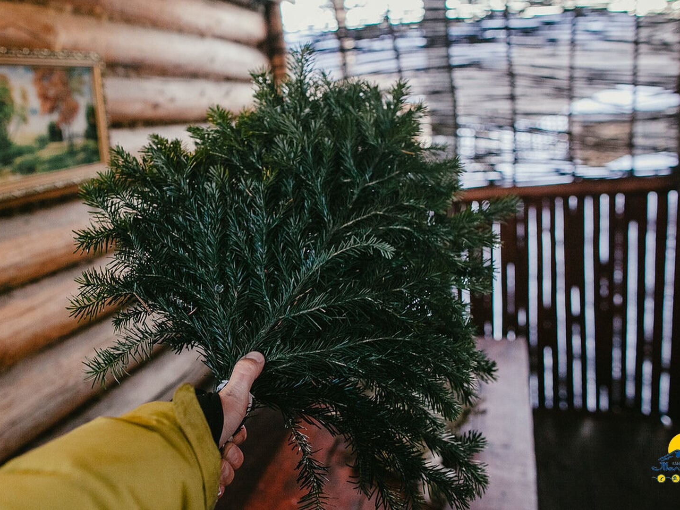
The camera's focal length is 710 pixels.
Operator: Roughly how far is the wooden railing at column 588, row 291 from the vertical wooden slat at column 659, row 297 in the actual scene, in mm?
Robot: About 270 mm.
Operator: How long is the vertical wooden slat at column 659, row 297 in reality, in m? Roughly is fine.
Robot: About 0.93 m.
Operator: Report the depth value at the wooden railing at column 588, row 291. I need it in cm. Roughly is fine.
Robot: About 308 cm.
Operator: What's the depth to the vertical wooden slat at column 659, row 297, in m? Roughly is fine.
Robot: About 2.94 m.
